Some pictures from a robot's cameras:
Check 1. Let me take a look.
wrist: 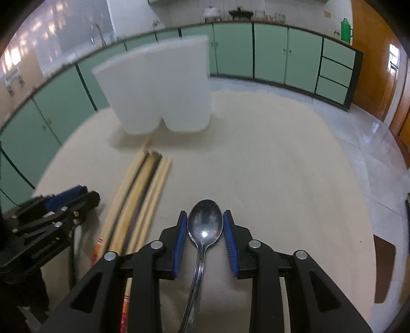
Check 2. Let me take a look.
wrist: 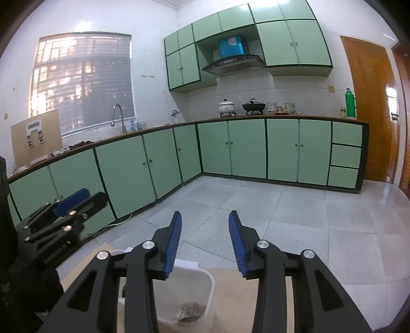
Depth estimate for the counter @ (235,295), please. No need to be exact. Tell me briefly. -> Close to 21 centimeters.
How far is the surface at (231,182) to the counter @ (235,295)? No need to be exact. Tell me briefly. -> Estimated: 176 centimeters.
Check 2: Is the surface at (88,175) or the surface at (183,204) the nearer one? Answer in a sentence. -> It's the surface at (88,175).
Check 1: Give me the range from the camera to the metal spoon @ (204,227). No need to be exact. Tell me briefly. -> 12 centimeters from the camera.
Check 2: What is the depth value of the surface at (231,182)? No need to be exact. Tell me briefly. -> 195 centimeters or so.
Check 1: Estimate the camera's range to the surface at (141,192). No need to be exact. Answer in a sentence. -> I'd estimate 16 centimeters.
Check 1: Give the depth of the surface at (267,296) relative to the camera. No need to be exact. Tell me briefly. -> Around 4 centimeters.
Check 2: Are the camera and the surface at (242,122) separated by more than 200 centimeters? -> No.
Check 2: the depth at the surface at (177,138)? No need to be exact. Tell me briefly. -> 182 centimeters.
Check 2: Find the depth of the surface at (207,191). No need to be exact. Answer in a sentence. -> The surface at (207,191) sits about 180 centimeters away.
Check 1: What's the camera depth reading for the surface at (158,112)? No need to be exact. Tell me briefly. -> 21 centimeters.
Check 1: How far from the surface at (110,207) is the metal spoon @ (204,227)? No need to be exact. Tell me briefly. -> Around 11 centimeters.
